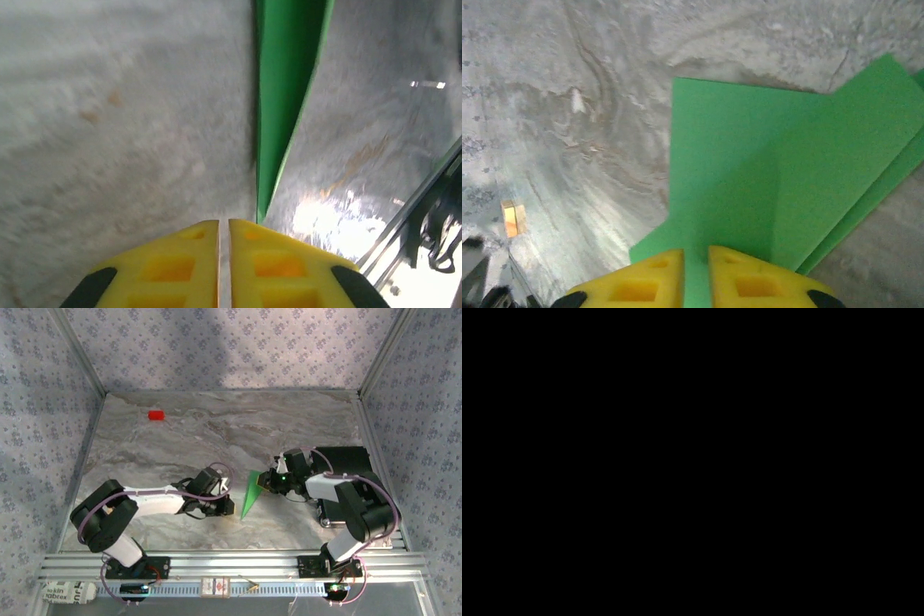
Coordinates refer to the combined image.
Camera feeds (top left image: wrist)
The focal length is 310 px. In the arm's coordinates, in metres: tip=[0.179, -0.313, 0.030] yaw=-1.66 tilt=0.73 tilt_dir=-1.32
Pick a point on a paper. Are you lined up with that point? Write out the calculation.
Paper: pixel (293, 50)
Spot straight below the gripper: (188, 212)
Gap right in the image ≈ 0.045 m
Gap up in the image ≈ 0.054 m
Image right, in the arm's axes = (cos(yaw), sin(yaw)) = (cos(-1.66), sin(-1.66)) = (-0.089, -0.996)
Image up, in the arm's axes = (-sin(yaw), cos(yaw)) = (0.996, -0.089)
Move = gap right × image right + gap up × image up = 0.045 × (-0.089, -0.996) + 0.054 × (0.996, -0.089) = (0.050, -0.050) m
New position = tip + move = (0.179, -0.313) + (0.050, -0.050) = (0.229, -0.363) m
Length of the move = √(0.050² + (-0.050)²) = 0.071 m
Lined up (within 0.02 m)? 0.071 ≥ 0.02, so no
